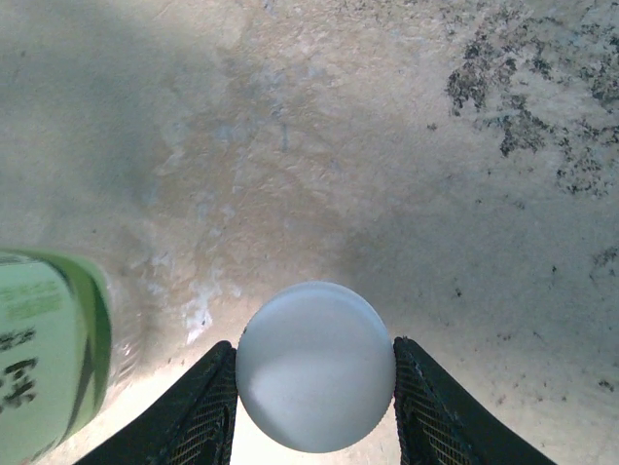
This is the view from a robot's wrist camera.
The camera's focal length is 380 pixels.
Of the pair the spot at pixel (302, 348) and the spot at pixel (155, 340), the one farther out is the spot at pixel (155, 340).
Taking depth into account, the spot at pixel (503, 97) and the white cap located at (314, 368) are 12.7 cm apart.
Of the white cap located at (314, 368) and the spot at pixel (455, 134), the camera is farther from the spot at pixel (455, 134).
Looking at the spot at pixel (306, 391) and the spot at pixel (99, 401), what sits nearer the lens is the spot at pixel (306, 391).
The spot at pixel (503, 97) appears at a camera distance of 14.8 cm.
